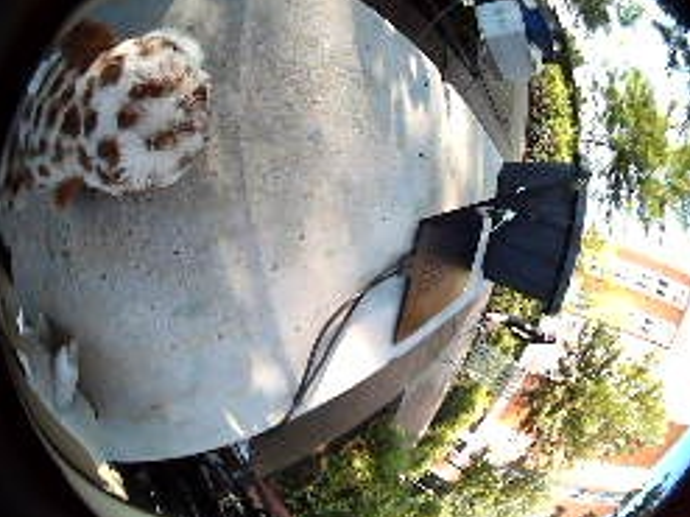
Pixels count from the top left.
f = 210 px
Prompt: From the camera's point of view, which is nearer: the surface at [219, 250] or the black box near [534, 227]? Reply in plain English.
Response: Looks like the surface at [219, 250].

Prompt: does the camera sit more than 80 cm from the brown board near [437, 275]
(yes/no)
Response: no

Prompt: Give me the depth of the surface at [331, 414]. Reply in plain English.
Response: 124.5 cm, roughly.

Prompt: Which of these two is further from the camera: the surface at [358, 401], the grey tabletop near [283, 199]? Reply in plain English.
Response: The surface at [358, 401].

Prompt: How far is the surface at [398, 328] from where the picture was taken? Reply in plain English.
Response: Somewhere near 37.2 cm.

